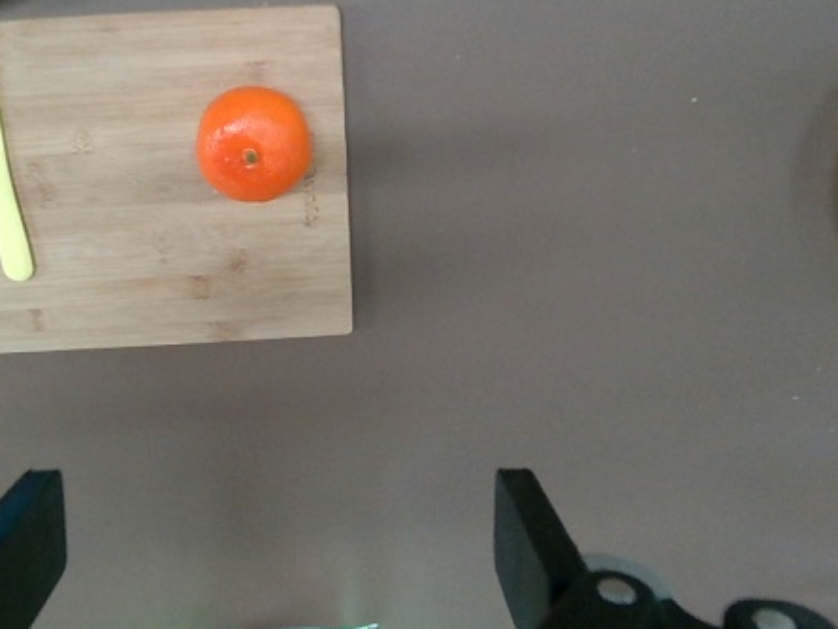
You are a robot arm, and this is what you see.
I need the approach-axis distance from the fingertips to the orange seen at (x=253, y=136). I need it in millimetres.
=> 289 mm.
Need the left-right offset of the orange seen at (x=253, y=136) wrt the fingertips. I need it in millimetres.
=> Left 36 mm.
